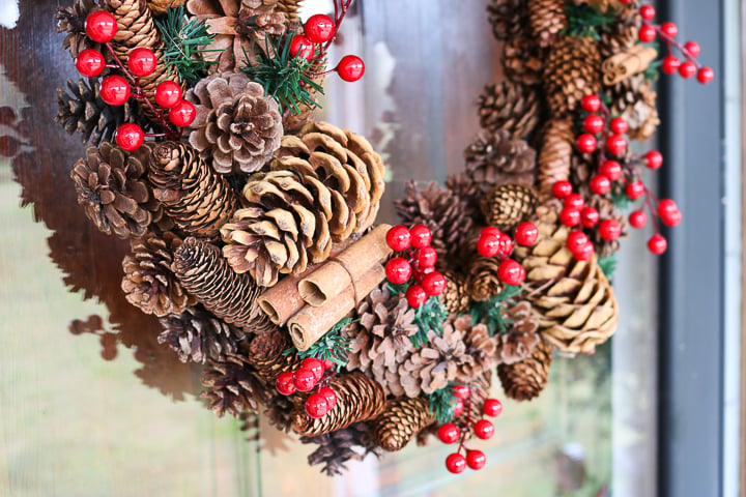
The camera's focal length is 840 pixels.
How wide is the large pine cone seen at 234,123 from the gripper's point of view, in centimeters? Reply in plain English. The width of the large pine cone seen at 234,123 is 5.1 centimeters.
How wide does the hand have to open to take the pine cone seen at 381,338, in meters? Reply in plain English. The physical width of the pine cone seen at 381,338 comes out to 0.043 meters.
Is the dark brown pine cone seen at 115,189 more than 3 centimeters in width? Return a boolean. True
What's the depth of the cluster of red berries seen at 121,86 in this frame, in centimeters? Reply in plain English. The cluster of red berries seen at 121,86 is at a depth of 41.7 centimeters.
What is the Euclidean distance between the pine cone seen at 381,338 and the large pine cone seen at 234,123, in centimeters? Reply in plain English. The direct distance between the pine cone seen at 381,338 and the large pine cone seen at 234,123 works out to 15.6 centimeters.
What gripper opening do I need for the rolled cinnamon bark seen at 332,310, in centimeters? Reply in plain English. The rolled cinnamon bark seen at 332,310 measures 1.3 centimeters across.
